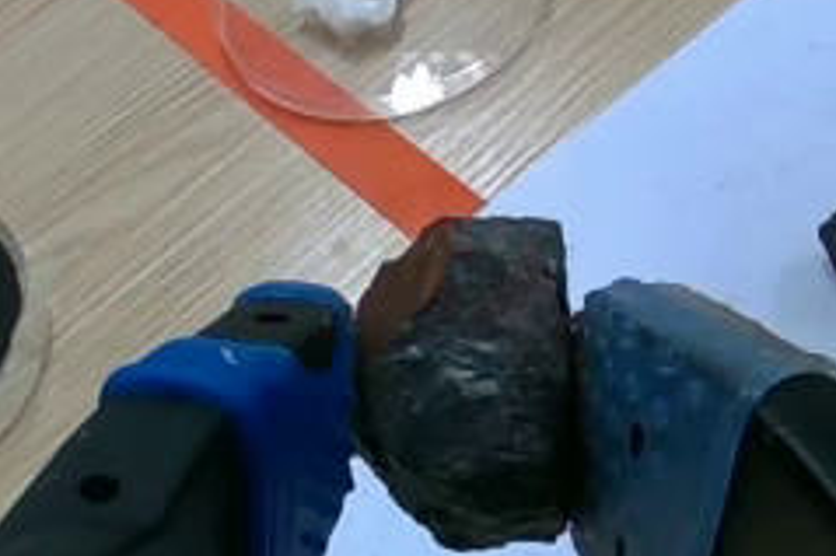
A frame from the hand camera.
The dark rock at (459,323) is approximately twenty-one millimetres in width.
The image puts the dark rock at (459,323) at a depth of one hundred thirty-five millimetres.
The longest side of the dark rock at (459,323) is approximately thirty-three millimetres.
